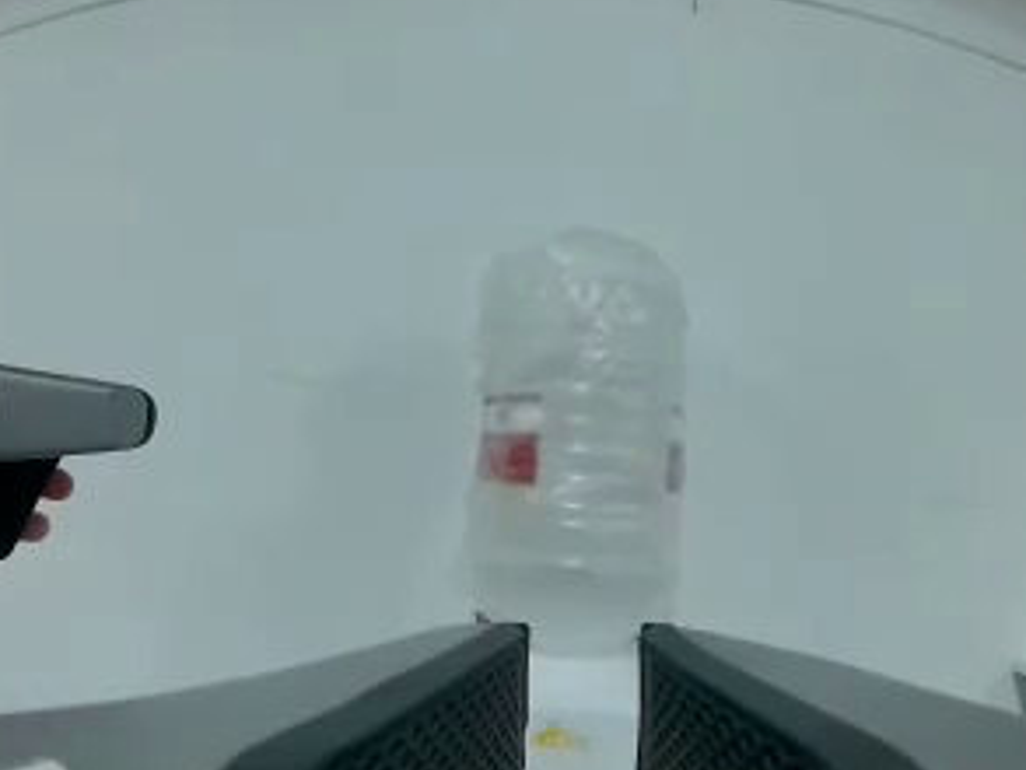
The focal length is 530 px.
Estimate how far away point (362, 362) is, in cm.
81.2
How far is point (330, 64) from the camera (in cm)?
92.7
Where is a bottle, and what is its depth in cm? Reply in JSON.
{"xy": [579, 470], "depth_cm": 54.3}
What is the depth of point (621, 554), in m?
0.545
